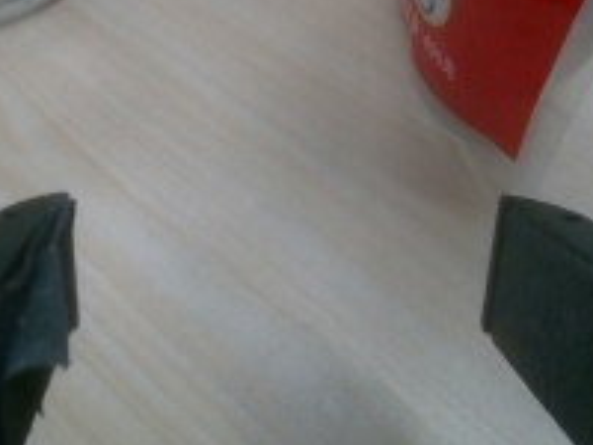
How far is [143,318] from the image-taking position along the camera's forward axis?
0.479ft

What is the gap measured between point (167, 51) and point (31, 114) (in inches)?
1.74

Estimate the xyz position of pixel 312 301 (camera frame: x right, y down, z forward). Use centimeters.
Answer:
(0.3, 1.8, 15.0)

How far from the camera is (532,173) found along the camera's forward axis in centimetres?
17.1

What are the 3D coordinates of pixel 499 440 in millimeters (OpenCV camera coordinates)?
(40, 43, 136)

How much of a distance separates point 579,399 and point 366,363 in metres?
0.064

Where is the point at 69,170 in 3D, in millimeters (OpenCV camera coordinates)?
(-61, -14, 166)

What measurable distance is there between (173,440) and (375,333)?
49 mm

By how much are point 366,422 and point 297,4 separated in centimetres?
12.7

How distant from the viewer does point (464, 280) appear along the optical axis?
6.09 inches

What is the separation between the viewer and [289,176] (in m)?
0.167

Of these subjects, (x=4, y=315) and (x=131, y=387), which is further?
(x=131, y=387)

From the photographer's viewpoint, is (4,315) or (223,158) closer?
(4,315)

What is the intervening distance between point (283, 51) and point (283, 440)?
0.360 feet

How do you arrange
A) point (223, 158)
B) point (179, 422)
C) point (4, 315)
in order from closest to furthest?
point (4, 315) < point (179, 422) < point (223, 158)

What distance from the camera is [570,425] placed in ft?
0.274

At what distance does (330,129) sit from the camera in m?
0.176

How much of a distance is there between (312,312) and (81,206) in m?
0.065

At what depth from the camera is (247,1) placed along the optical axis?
201 millimetres

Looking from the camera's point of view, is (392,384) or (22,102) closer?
(392,384)

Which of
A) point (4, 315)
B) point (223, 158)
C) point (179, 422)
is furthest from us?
point (223, 158)

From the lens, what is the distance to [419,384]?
141 millimetres

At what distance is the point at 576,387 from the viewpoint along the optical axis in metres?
0.082
